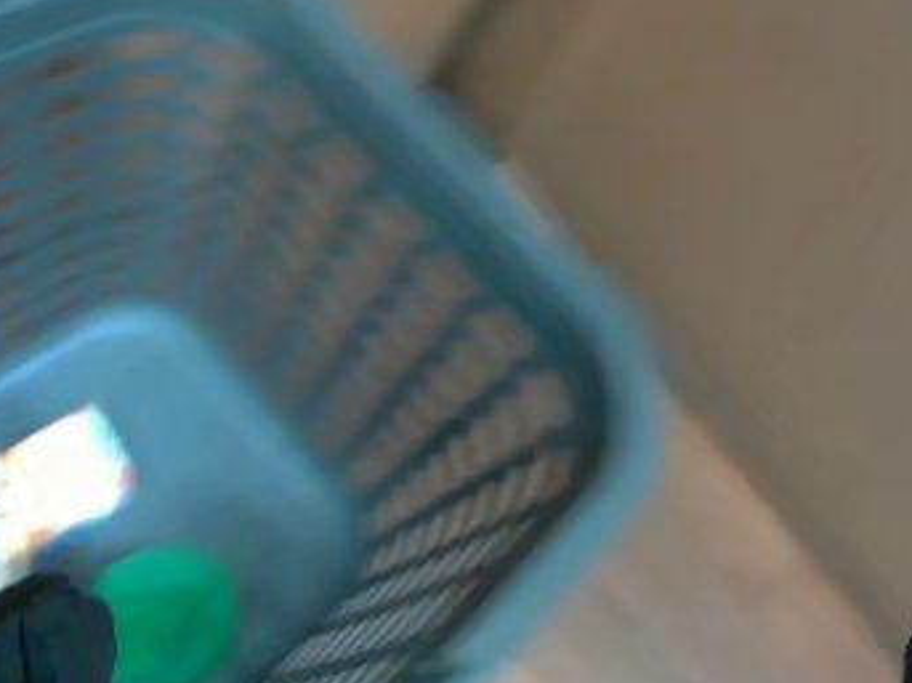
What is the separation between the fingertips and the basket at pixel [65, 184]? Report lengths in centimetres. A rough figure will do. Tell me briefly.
roughly 38cm

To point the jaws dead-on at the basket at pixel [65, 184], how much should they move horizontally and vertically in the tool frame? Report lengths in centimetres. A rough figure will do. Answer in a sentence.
Move the gripper 20cm to the left and 5cm down.

